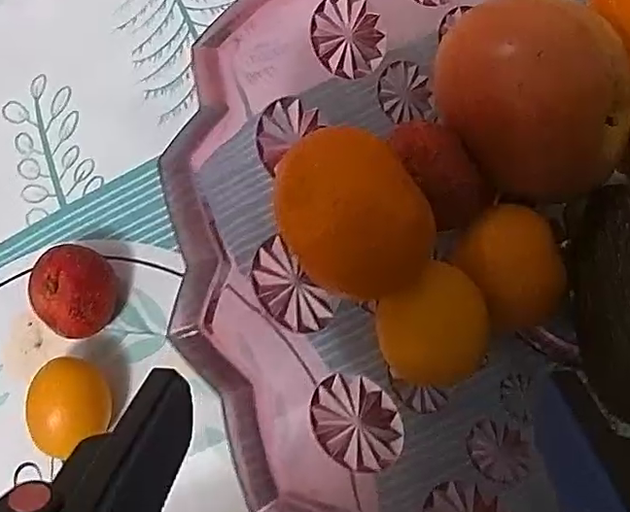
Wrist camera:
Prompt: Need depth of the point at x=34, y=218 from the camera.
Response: 23.5 centimetres

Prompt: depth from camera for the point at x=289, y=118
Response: 17.9 centimetres

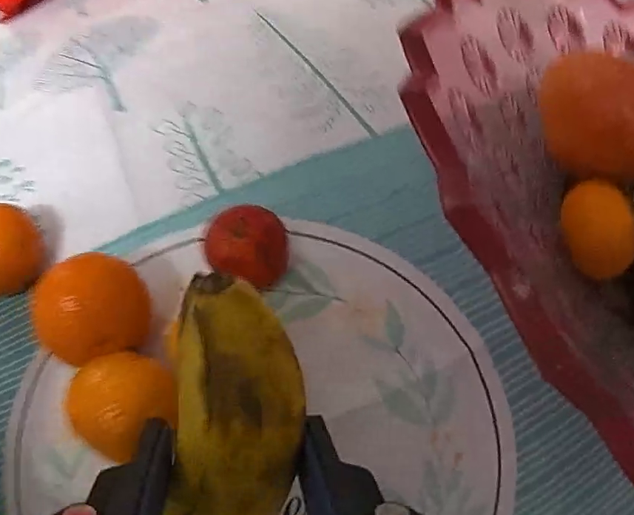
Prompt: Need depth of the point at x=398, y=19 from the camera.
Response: 27.3 centimetres

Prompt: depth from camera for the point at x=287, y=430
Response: 10.7 centimetres

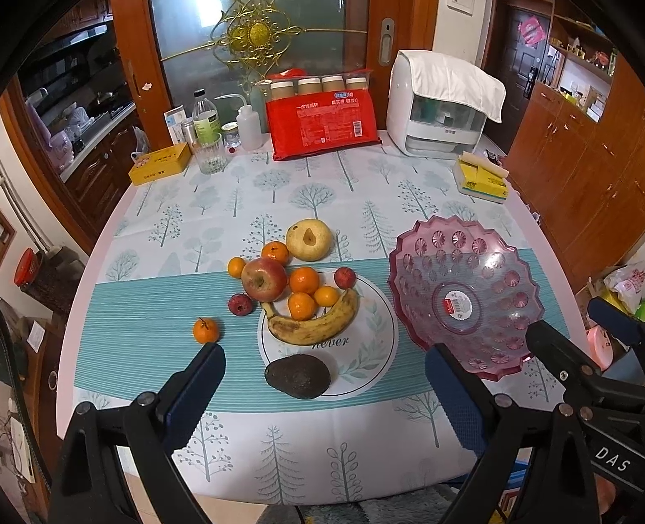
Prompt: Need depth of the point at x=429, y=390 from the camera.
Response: 30.4 centimetres

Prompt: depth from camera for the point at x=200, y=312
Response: 37.4 centimetres

